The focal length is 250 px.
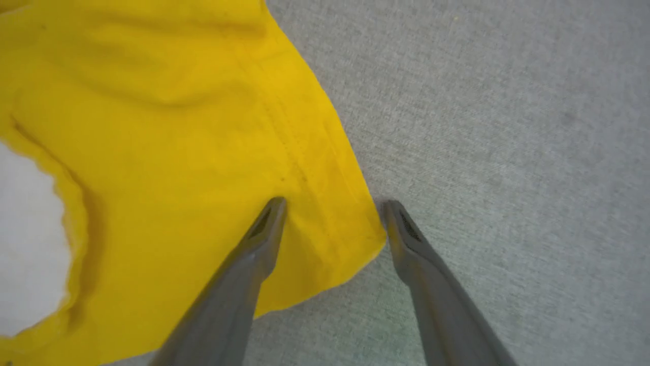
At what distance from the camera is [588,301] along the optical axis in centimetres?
10.6

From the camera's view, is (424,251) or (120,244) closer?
(424,251)

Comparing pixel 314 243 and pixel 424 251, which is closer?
pixel 424 251

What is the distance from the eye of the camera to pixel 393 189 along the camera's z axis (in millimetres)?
100

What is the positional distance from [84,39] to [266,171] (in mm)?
87

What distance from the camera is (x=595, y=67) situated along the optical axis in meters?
0.113

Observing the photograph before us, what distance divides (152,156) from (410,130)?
0.103m

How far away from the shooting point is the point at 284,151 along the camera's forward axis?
0.098 metres

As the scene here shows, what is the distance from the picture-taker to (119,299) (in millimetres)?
96

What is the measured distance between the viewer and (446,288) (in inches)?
2.56

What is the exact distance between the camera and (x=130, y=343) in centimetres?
9.6

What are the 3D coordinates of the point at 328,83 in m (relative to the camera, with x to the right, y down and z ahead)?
(0.002, -0.040, 0.101)

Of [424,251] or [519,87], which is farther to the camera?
[519,87]

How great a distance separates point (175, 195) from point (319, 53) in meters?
0.080

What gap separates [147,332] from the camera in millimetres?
97

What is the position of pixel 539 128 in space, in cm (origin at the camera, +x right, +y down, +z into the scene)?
(9.4, -2.4, 10.7)

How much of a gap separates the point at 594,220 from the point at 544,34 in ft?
0.287

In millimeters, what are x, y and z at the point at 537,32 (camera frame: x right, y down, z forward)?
(98, -70, 111)

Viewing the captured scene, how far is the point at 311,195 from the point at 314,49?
0.059 m

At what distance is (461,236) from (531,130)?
57mm

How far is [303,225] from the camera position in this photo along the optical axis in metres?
0.099
